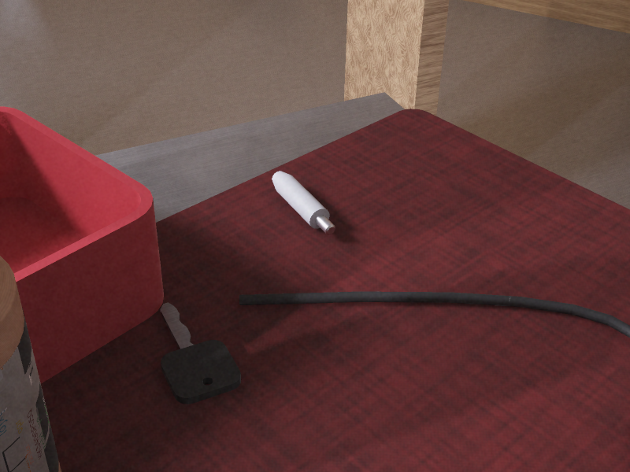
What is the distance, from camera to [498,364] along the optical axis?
353 millimetres

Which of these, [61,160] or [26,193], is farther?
[26,193]

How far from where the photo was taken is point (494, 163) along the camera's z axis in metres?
0.477

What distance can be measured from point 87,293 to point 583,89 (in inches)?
91.12

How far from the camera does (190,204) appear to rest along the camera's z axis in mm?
443

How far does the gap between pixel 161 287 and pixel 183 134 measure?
6.160 ft

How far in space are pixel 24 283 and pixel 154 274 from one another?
6.4 cm

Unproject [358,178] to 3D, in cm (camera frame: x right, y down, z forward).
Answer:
(2.3, -3.0, 46.2)

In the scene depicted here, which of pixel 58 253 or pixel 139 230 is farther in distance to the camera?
pixel 139 230

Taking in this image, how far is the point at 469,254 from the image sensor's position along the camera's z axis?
0.411 meters

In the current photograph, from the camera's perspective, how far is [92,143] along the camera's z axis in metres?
2.175

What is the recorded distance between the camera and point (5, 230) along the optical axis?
1.363 ft

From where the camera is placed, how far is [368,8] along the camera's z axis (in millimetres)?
1753

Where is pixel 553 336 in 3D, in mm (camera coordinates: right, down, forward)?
(99, 42, 367)

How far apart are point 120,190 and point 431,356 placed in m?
0.145

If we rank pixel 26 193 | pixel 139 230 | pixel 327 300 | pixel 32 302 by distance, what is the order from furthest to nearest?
pixel 26 193, pixel 327 300, pixel 139 230, pixel 32 302

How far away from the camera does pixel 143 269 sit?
1.170ft
